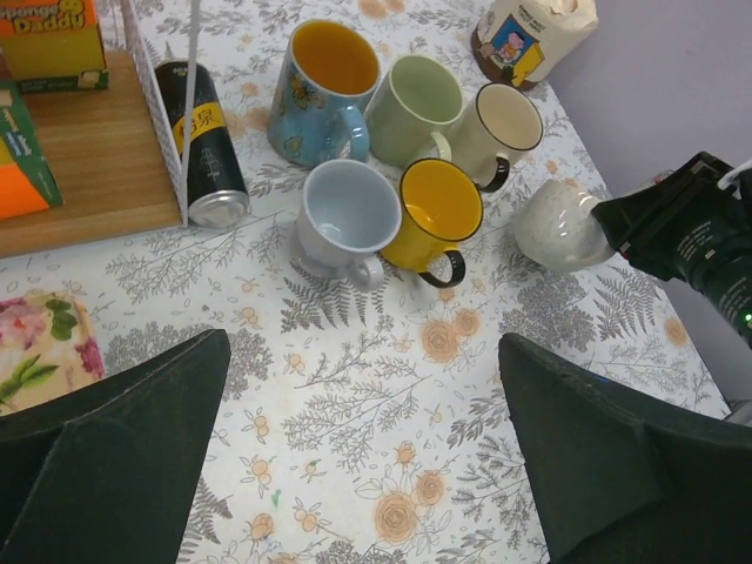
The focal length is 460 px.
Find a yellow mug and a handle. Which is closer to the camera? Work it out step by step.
Yellow mug: pixel (442, 205), depth: about 48.1 cm
Handle: pixel (367, 273), depth: about 37.9 cm
Comparison: 37.9 < 48.1
Closer: handle
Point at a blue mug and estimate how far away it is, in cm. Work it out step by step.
Location: (333, 99)
Edge pixels: (276, 88), (368, 101)
Apparent size = sqrt((368 - 276)^2 + (101 - 88)^2) = 93 px
True size: about 8.6 cm
Distance = focal length * true size / apparent size = 460 * 8.6 / 93 = 42.5 cm
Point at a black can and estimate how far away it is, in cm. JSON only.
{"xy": [217, 196], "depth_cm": 38.3}
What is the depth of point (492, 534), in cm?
42.9
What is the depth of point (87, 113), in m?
0.41
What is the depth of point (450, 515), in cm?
42.1
